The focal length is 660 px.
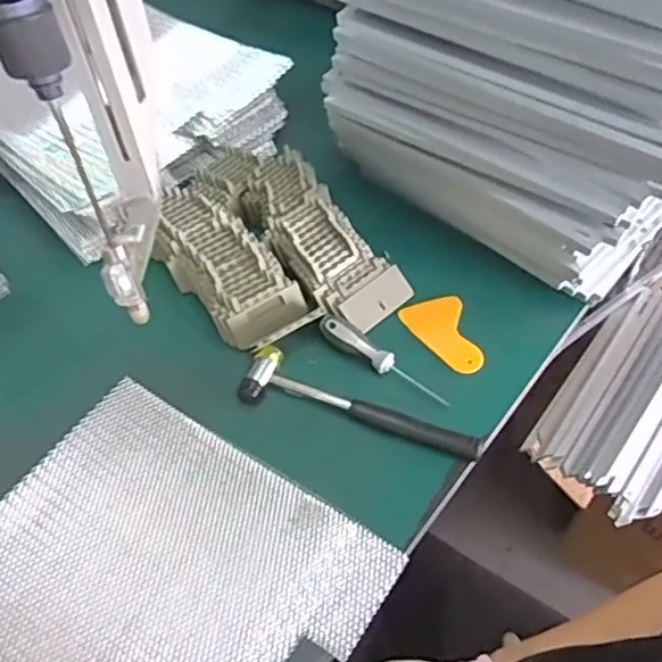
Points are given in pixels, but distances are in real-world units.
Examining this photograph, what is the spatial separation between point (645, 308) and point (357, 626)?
2.116 feet

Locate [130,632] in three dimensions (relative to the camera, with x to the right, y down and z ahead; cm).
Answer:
(-16.5, 25.0, 55.2)

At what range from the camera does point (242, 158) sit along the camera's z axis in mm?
806

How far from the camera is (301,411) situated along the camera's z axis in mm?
678

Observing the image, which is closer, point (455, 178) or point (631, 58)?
point (631, 58)

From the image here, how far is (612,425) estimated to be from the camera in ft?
2.651

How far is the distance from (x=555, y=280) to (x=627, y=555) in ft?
1.639

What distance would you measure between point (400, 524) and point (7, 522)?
35.6cm

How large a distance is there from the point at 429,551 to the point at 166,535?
28.5cm

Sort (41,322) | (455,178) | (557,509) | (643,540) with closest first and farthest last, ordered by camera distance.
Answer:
(455,178) < (41,322) < (643,540) < (557,509)

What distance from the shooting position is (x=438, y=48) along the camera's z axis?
58.8 centimetres

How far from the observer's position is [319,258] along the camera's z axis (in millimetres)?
724

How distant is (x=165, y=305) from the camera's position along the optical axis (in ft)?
2.448

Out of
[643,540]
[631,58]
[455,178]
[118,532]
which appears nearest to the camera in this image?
[631,58]

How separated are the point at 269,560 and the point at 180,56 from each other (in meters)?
0.599

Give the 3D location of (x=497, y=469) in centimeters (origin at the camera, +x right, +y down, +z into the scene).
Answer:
(30.1, 24.9, 116.5)

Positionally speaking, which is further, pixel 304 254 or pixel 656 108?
pixel 304 254

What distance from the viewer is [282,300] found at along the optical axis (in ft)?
2.323

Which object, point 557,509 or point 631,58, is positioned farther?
point 557,509

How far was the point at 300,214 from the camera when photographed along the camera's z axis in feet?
2.478

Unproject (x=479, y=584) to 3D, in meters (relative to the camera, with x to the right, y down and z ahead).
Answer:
(0.165, 0.281, 0.713)

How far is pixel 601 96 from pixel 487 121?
112mm

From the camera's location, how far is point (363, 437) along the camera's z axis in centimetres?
64.5
